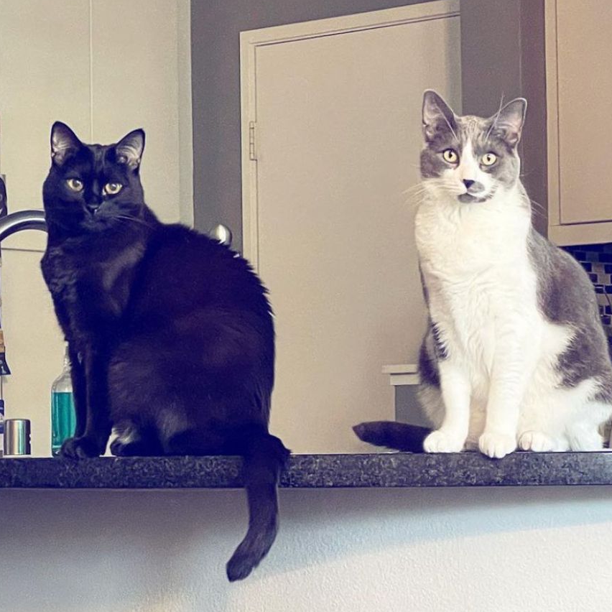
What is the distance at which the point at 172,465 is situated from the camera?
1.52 meters

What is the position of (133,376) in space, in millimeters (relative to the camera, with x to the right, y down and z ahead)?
(-214, 87, 1693)

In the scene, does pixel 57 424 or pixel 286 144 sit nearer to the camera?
pixel 57 424

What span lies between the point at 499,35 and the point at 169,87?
4.87 ft

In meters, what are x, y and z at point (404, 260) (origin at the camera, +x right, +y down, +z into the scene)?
(0.32, -0.15, 4.38)

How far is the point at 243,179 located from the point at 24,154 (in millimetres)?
788

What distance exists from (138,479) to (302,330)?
10.1ft

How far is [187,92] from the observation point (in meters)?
4.87

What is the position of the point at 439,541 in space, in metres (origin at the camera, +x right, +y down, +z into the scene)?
(0.15, 0.27, 1.58)

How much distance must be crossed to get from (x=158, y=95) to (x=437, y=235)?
322 centimetres

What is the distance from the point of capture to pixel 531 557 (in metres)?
1.52

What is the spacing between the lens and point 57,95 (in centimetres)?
444

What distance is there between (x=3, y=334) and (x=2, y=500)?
2432 millimetres

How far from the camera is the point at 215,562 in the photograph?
171 centimetres

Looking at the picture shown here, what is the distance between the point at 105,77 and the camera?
15.0ft

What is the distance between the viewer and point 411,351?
14.3 feet

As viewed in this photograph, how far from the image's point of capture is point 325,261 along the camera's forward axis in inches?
180

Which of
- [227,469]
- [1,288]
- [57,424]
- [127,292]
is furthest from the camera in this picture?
[1,288]

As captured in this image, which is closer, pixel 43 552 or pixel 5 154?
pixel 43 552

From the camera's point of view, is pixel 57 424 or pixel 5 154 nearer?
pixel 57 424

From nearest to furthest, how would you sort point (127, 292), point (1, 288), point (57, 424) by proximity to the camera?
point (127, 292), point (57, 424), point (1, 288)

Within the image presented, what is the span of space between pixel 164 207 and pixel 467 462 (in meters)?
3.43

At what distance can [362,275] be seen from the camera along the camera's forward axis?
14.7 ft
